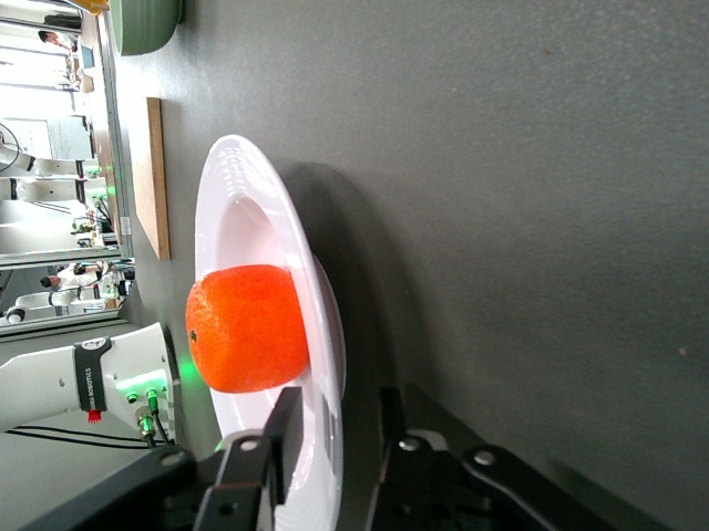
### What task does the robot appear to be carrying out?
Picking up or placing a fruit

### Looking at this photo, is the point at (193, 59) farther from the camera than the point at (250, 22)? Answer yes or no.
Yes.

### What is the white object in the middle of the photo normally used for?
It is normally used for holding or serving food.

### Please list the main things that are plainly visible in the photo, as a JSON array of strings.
["orange fruit", "white plate", "wooden board", "green container", "black gripper fingers", "white robot arm", "grey tabletop"]

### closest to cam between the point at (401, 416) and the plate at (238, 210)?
The point at (401, 416).

